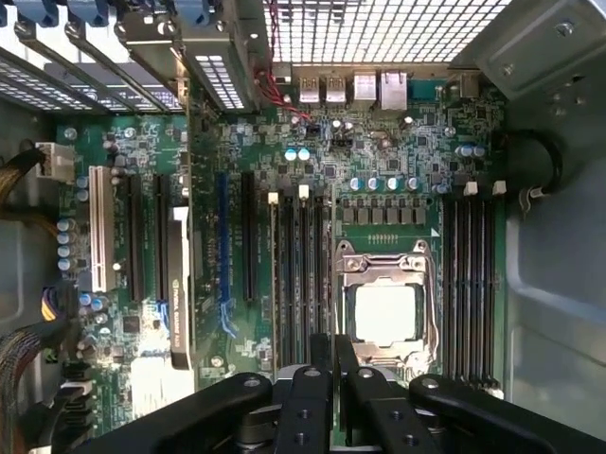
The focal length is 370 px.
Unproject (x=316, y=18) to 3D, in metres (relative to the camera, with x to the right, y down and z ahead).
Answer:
(0.007, -0.101, 0.174)

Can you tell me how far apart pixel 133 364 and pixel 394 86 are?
259mm

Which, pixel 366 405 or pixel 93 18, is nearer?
pixel 366 405

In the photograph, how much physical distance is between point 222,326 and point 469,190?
0.645 feet

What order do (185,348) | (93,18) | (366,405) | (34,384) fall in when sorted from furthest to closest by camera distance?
1. (34,384)
2. (185,348)
3. (93,18)
4. (366,405)

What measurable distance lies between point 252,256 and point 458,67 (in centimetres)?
18.6

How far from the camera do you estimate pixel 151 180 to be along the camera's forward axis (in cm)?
26.5

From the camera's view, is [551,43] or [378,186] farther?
[378,186]

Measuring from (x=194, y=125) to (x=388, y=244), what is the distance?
15.4 cm

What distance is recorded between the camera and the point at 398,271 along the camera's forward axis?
0.872ft

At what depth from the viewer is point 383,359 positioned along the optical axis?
268 mm

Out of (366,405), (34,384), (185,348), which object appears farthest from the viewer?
(34,384)

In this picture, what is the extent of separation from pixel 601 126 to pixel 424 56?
0.326ft

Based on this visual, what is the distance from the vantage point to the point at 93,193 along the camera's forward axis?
249mm

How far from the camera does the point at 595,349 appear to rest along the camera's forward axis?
0.194m

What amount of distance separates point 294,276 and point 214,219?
0.070m

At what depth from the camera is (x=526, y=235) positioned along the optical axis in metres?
0.254

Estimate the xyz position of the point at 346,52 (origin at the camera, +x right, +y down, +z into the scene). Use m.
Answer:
(0.025, -0.103, 0.213)

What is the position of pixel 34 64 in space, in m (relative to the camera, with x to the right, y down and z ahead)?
(-0.131, -0.082, 0.180)

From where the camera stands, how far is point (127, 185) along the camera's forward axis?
25.5 centimetres

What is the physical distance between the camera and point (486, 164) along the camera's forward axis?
0.887 ft

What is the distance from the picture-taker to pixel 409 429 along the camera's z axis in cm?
7.8
